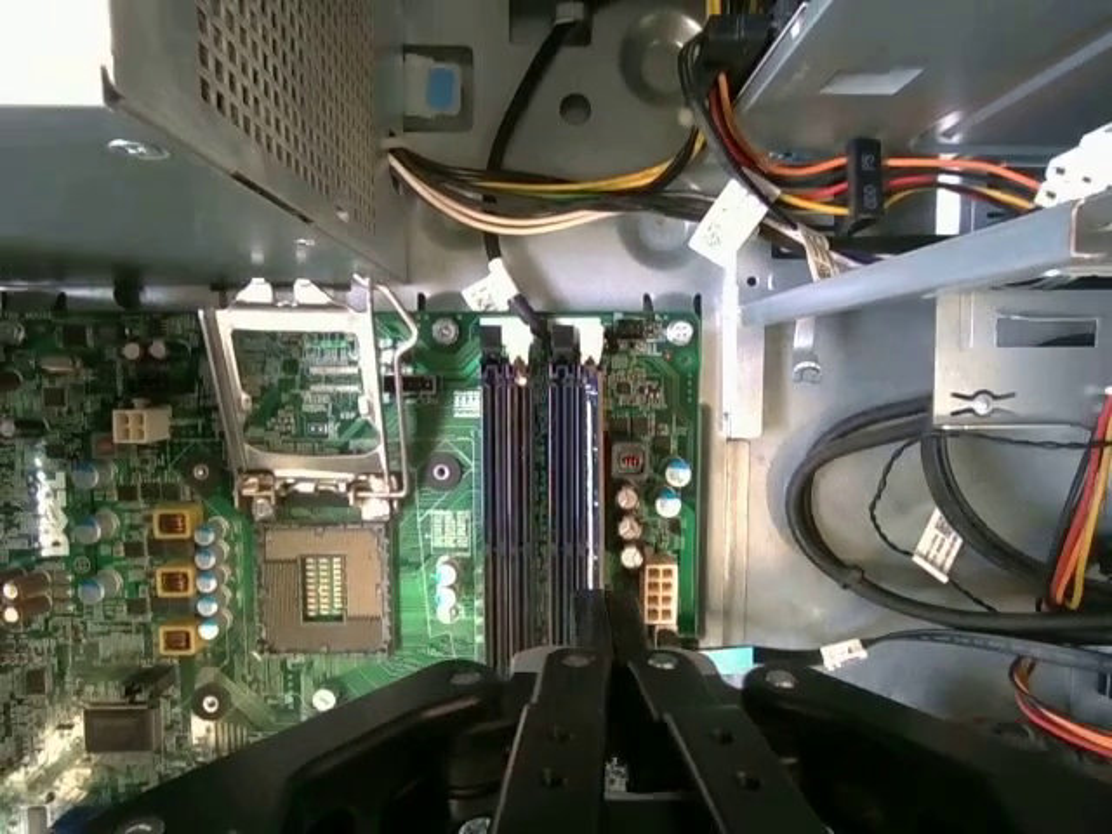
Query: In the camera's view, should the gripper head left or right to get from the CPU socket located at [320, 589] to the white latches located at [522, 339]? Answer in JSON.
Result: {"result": "right"}
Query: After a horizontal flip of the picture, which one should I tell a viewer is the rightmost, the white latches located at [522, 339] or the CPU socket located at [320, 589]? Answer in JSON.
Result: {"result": "the CPU socket"}
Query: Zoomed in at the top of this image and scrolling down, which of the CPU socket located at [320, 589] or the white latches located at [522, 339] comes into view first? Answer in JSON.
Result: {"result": "the white latches"}
